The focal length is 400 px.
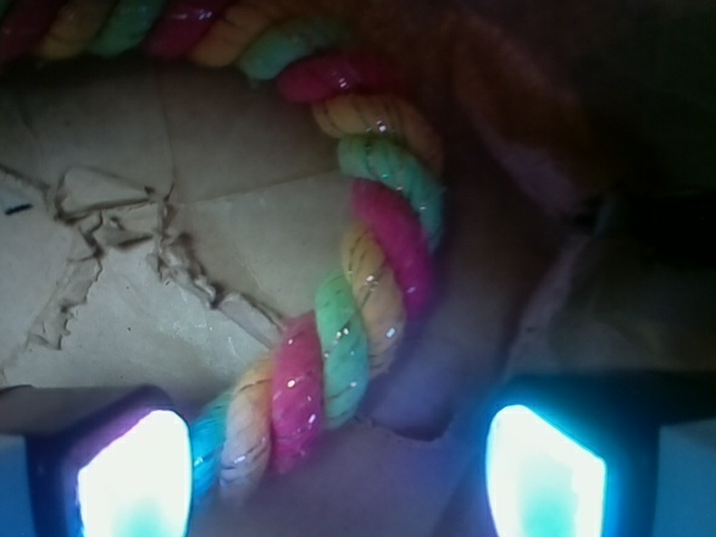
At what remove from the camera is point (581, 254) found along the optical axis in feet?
0.29

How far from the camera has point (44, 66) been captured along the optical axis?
8.2cm

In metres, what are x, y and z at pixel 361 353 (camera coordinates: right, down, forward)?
(0.001, 0.015, 0.071)

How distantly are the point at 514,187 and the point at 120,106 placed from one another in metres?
0.09

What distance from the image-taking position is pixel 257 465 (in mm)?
69

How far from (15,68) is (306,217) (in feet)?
0.25

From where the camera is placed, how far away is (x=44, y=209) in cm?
7.8

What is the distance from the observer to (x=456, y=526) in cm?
7.9

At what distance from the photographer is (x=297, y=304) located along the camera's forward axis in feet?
0.27

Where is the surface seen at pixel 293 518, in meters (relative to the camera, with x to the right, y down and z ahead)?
(-0.012, 0.049, 0.076)

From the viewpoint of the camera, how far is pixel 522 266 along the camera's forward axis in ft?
0.29

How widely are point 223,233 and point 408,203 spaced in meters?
0.04

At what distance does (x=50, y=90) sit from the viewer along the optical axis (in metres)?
0.08

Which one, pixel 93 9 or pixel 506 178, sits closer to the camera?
pixel 93 9

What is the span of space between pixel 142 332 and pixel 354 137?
0.06 metres

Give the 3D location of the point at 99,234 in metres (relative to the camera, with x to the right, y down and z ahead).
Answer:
(-0.054, -0.007, 0.079)

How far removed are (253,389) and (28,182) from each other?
67 millimetres

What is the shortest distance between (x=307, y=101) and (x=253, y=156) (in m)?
0.02

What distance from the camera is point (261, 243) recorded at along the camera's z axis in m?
0.08
